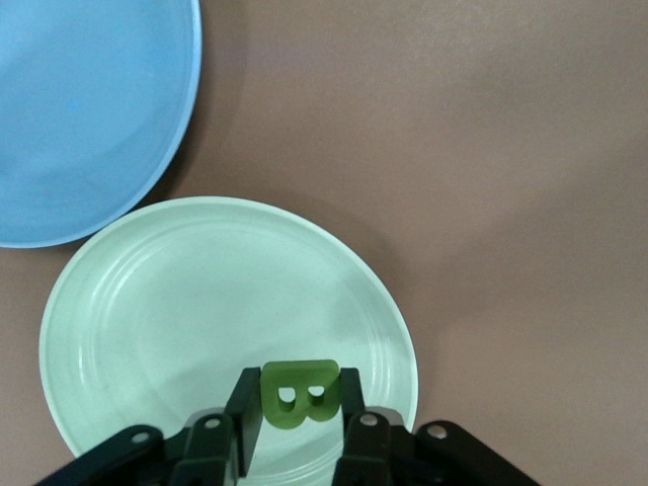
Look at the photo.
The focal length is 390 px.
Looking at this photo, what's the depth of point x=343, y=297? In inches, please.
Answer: The camera is 8.1 in from point x=343, y=297.
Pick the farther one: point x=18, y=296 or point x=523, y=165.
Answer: Point x=18, y=296 is the farther one.
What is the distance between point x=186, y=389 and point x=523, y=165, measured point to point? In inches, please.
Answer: About 8.8 in apart.
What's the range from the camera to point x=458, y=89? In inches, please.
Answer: Somewhere near 7.4 in.
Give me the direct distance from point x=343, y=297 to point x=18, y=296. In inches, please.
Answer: I get 7.6 in.
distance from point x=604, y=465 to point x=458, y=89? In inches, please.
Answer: Roughly 9.0 in in a straight line.
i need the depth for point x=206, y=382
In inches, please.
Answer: I'd say 9.0 in.
